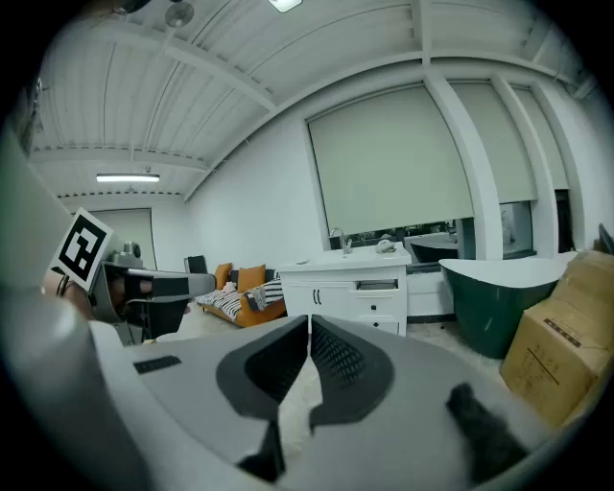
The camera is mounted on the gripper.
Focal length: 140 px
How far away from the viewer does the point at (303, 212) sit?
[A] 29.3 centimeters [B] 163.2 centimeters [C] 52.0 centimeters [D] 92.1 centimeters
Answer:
[B] 163.2 centimeters
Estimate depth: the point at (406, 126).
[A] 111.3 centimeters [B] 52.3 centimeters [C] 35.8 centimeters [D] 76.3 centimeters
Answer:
[A] 111.3 centimeters
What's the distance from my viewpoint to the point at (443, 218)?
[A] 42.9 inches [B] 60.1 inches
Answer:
[A] 42.9 inches
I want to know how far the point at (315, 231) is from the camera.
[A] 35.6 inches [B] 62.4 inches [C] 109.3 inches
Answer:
[B] 62.4 inches
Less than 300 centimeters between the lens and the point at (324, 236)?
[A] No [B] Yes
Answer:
[B] Yes
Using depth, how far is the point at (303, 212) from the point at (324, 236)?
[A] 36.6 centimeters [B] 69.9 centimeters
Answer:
[A] 36.6 centimeters
